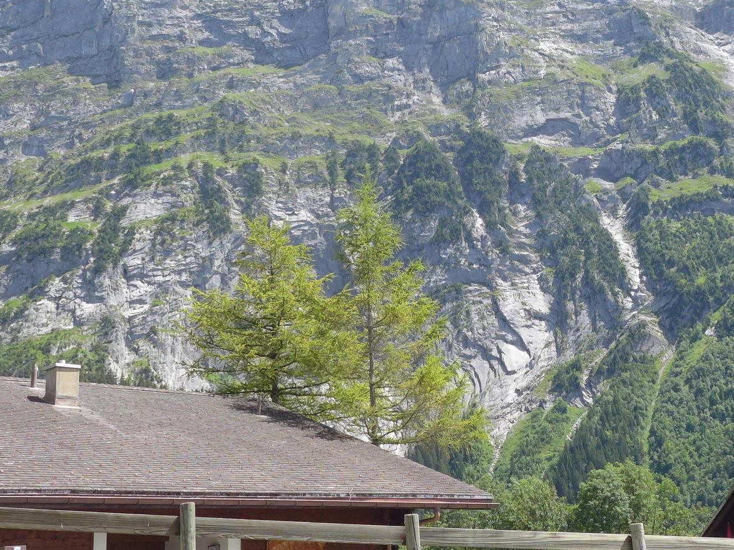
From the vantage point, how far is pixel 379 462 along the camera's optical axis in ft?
86.3

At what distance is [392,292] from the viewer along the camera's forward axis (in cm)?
4176

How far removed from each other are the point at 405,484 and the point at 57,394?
26.9 feet

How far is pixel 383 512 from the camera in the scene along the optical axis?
80.2 ft

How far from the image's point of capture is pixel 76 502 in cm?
1999

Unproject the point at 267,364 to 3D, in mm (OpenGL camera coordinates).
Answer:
(-3395, -3082, -37885)

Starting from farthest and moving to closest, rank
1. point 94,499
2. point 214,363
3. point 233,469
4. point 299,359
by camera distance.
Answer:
point 214,363 → point 299,359 → point 233,469 → point 94,499

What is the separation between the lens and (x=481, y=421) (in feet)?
143

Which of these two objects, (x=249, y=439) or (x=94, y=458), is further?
(x=249, y=439)

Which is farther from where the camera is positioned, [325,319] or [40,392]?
[325,319]

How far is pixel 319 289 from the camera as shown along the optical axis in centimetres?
4047

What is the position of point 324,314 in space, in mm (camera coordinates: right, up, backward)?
(-1507, -1401, -39338)

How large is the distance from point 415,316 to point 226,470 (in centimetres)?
1980

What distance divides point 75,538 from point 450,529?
1060 cm

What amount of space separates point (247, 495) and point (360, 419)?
18558mm

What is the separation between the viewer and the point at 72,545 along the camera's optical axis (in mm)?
21092

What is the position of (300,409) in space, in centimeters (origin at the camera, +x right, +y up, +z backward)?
(-233, -475, -3880)

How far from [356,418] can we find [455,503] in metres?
15.7

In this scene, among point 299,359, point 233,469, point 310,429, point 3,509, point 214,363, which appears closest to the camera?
point 3,509

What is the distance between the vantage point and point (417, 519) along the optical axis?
1266 cm

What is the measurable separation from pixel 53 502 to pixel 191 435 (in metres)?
5.51

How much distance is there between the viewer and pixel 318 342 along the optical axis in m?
37.3

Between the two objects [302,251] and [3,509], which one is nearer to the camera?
[3,509]
